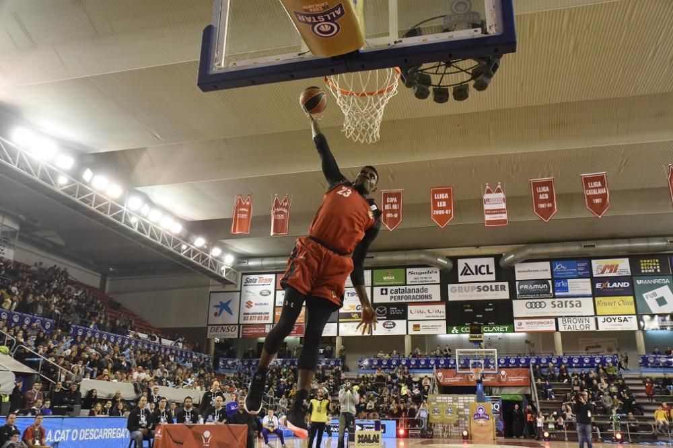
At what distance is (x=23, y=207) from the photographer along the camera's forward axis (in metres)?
22.4

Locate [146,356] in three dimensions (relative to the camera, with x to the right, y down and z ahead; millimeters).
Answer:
(-7702, 5384, 20875)

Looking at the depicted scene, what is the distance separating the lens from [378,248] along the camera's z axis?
2866cm

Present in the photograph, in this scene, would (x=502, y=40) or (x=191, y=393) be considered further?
(x=191, y=393)

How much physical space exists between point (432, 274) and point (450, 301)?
5.78ft

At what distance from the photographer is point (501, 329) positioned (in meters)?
26.4

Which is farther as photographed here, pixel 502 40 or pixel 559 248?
pixel 559 248

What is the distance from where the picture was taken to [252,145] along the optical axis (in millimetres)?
16578

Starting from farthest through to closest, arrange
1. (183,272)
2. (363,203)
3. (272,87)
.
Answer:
1. (183,272)
2. (272,87)
3. (363,203)

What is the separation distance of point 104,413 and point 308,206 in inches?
437

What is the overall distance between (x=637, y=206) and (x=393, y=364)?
1314 centimetres

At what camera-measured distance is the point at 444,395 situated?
21047 millimetres

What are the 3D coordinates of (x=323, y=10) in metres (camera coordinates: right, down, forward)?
(-0.10, -1.59, 3.83)

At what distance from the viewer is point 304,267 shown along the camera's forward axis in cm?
330

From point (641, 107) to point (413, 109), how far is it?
20.6ft

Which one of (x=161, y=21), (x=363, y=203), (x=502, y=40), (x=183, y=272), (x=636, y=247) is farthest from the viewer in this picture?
(x=183, y=272)

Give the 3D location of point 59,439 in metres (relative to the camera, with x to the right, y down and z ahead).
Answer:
(-5.03, 3.92, 9.36)

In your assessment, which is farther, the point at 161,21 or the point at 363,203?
the point at 161,21

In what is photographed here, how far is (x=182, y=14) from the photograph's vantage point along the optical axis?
35.3 feet

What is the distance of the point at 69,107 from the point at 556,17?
1282 centimetres

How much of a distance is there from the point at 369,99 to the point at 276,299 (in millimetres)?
19687

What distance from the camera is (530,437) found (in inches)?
801

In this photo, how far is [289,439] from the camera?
18000 mm
